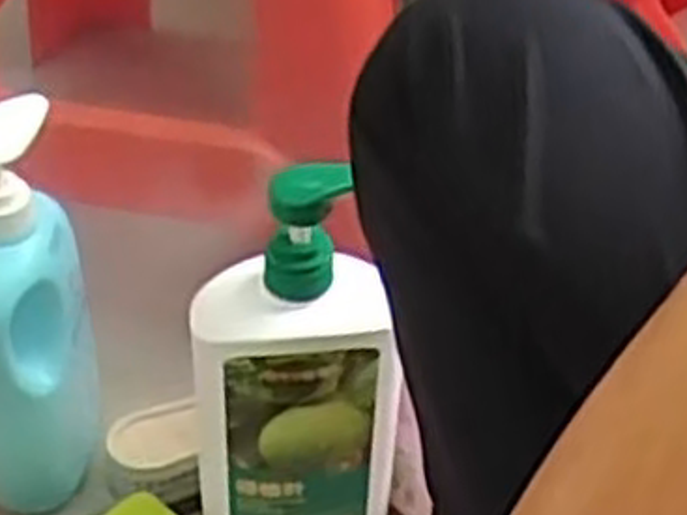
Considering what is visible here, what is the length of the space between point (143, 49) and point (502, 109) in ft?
2.56

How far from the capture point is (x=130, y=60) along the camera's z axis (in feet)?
3.97

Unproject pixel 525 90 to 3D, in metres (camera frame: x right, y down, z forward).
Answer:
(0.063, -0.057, 0.472)

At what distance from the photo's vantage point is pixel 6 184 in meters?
0.69

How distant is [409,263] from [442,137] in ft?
0.15

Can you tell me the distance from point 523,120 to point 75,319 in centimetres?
34.6

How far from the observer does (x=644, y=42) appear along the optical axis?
18.63 inches

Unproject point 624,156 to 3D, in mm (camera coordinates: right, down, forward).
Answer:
(97, -34, 472)

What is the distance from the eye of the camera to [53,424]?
2.479ft

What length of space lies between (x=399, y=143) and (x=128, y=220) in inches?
15.15

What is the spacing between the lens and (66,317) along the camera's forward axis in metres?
0.73

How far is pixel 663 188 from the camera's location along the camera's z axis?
0.48 meters

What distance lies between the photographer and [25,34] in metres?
1.11

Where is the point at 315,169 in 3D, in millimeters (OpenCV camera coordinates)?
(-14, -41, 625)

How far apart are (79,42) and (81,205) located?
361 millimetres

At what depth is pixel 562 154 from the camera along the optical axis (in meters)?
0.47

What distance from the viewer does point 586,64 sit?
0.47 metres

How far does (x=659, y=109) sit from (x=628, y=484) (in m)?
0.15
